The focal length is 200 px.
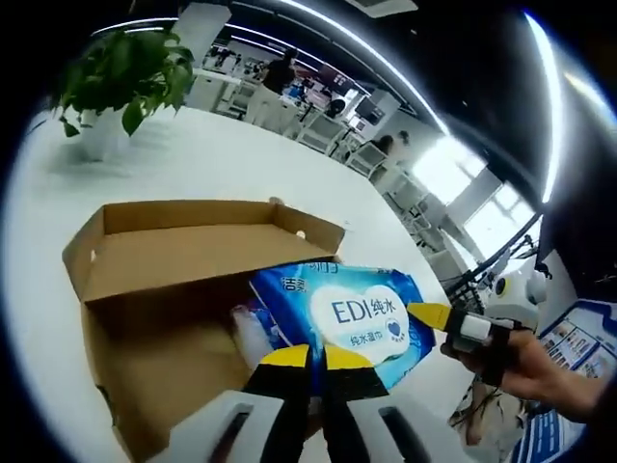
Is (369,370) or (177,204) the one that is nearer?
(369,370)

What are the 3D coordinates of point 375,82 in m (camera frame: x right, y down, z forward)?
(1.562, -4.499, 3.882)

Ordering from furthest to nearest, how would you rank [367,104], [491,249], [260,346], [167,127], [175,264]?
[491,249]
[367,104]
[167,127]
[260,346]
[175,264]

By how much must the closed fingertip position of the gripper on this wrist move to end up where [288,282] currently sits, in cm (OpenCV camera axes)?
(-1.6, -3.0, 0.7)

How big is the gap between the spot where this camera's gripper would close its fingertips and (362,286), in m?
0.062

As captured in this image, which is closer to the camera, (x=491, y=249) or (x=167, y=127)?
(x=167, y=127)

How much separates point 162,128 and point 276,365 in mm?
672

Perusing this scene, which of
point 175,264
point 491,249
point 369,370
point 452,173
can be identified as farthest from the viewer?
point 452,173

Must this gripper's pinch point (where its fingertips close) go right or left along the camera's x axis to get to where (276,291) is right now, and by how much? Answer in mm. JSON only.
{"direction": "left", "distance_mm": 23}

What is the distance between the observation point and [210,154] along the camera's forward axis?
1.403 ft

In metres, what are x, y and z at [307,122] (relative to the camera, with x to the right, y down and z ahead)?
(-0.125, -1.583, 2.144)

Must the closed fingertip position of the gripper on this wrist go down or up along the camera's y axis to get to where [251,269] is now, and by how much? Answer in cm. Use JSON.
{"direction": "up", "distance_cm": 3.3}

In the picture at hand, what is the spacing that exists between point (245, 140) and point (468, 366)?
795mm

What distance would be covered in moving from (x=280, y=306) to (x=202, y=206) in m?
0.223

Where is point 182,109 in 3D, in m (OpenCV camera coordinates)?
(-0.539, -0.565, 0.528)

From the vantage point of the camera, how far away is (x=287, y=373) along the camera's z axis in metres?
0.076

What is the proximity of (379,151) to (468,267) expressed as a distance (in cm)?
196.2

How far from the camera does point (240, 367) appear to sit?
0.189 metres

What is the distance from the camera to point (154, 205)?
20.3cm

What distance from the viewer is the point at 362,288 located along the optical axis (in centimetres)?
16.6

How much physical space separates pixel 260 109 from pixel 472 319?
9.073 ft

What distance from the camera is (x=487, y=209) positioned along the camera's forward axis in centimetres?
298.3

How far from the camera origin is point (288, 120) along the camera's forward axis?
2.385 m

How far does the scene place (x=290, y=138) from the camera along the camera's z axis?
243.7 centimetres

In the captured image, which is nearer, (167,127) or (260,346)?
(260,346)

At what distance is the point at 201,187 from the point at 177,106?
0.741 ft

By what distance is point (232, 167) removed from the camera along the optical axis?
0.444 metres
